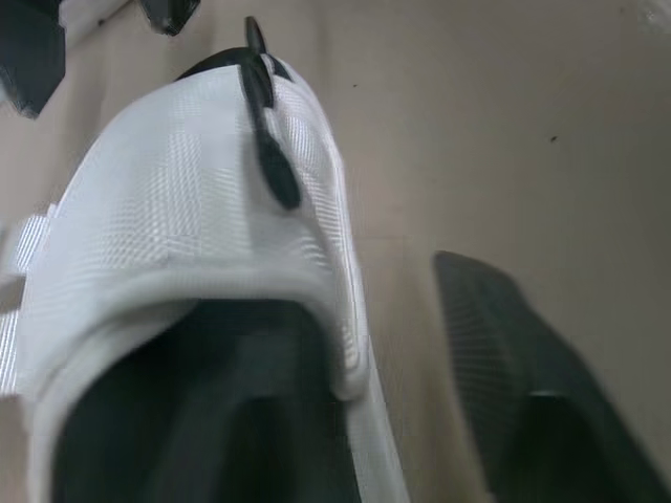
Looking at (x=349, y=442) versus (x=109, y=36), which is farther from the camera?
(x=109, y=36)

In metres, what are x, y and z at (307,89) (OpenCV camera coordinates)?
(-0.012, -0.065, 0.167)

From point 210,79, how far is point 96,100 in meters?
0.168

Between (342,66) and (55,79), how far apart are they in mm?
116

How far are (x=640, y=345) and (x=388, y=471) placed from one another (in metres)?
0.063

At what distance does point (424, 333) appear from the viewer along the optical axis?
0.107 metres

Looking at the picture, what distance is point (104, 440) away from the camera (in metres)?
0.060

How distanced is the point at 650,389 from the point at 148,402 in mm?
97

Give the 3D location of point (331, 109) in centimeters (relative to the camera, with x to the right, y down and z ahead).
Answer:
(-0.2, -5.5, 16.0)

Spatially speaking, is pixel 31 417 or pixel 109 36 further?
pixel 109 36

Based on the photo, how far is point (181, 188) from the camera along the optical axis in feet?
0.244

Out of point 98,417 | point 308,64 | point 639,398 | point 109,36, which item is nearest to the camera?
point 98,417

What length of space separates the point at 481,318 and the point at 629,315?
4.6 centimetres

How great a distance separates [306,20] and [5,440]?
0.208 metres

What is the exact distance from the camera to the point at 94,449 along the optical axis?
0.060 meters

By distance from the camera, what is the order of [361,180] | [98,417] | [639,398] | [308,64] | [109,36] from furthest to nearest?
[109,36] > [308,64] > [361,180] > [639,398] > [98,417]

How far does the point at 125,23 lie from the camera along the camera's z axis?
26.9 cm

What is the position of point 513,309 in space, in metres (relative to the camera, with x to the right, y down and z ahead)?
(0.030, 0.010, 0.070)

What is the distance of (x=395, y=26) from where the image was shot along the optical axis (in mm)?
169

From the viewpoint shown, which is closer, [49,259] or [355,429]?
[49,259]

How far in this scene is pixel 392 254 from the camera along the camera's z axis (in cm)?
12.2

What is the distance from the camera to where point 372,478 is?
0.316ft

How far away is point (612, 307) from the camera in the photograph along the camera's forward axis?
9.4 centimetres
